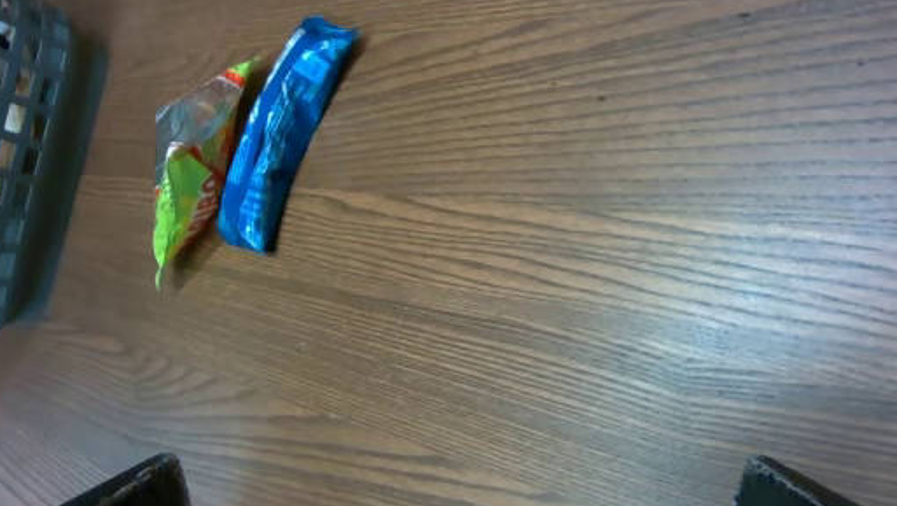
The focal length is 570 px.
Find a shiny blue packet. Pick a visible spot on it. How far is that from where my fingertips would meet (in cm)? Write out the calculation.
Where the fingertips would meet: at (456, 486), depth ≈ 9.5 cm
Shiny blue packet: at (294, 97), depth ≈ 42.4 cm
Forward = object depth - fingertip depth = 42.4 - 9.5 = 32.9 cm
Right of the fingertips ≈ -12.2 cm
Down from the fingertips ≈ -17.0 cm
Straight-line distance = √(forward² + right² + down²) = √(32.9² + (-12.2)² + (-17.0)²) = 39.0 cm
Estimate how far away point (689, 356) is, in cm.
29.6
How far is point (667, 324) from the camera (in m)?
0.30
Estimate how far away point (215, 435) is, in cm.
46.7
